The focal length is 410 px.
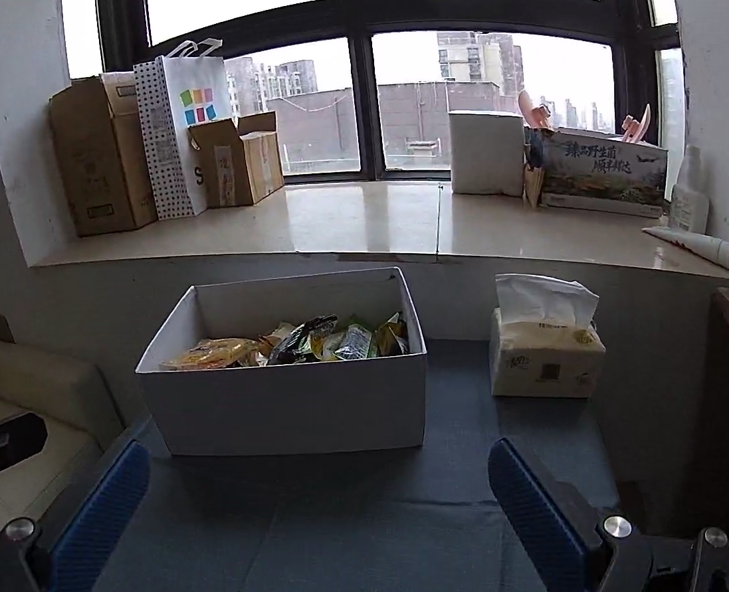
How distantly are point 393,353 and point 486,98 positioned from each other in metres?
0.808

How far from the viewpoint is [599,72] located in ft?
2.757

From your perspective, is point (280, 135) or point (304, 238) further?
point (280, 135)

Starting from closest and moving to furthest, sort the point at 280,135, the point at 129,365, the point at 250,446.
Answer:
the point at 250,446
the point at 129,365
the point at 280,135

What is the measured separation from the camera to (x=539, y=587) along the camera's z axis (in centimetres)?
25.0

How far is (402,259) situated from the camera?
566 millimetres

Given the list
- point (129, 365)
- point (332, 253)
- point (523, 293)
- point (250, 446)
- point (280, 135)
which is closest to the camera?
point (250, 446)

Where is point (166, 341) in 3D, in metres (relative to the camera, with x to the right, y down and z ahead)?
(-0.230, 0.051, 0.435)

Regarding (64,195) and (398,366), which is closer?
(398,366)

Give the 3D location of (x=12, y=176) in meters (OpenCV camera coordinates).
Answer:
(-0.800, -0.302, 0.657)

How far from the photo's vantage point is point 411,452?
40.7 cm

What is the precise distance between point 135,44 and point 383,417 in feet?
4.369

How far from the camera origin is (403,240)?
61.2 centimetres

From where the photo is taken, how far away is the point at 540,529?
0.259 feet

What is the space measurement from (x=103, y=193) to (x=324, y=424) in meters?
0.811

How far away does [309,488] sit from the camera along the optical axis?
368 mm

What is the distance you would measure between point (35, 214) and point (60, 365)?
383 mm

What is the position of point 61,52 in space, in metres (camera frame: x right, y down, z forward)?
(-0.773, -0.681, 0.721)

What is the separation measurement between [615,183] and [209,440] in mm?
858

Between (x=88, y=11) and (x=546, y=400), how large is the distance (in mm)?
1516

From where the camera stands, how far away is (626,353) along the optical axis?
0.548 metres

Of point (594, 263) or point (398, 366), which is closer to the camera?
point (398, 366)

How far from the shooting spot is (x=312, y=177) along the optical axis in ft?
3.615
